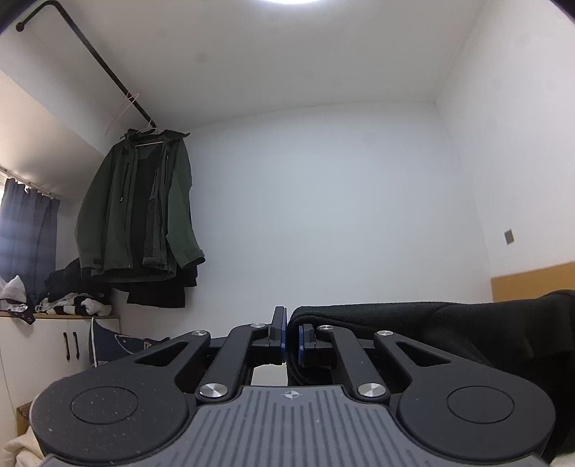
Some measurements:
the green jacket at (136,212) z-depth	46.3 in.
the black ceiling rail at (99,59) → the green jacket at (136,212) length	34.5 in.
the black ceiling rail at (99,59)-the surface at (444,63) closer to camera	The black ceiling rail at (99,59).
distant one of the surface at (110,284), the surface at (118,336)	The surface at (110,284).
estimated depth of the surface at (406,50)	43.2 in.
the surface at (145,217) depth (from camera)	46.0 in.
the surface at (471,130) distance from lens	49.3 in.
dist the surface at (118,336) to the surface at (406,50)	82.7 in.
